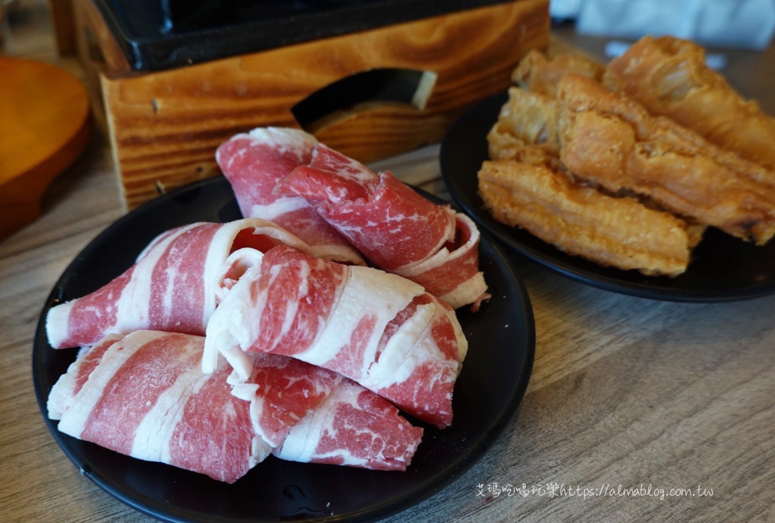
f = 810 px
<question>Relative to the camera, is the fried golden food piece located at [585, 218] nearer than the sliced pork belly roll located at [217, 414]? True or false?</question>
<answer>False.</answer>
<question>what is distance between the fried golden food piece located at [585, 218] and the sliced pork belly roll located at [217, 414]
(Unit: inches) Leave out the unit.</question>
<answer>6.9</answer>
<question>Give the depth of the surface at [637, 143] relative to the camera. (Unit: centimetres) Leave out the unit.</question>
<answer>35.1</answer>
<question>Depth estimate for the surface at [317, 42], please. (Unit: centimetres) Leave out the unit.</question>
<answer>39.4</answer>
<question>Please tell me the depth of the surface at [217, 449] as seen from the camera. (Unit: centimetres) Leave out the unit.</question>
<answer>27.5</answer>
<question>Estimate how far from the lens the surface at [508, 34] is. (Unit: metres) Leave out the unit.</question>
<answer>0.460</answer>
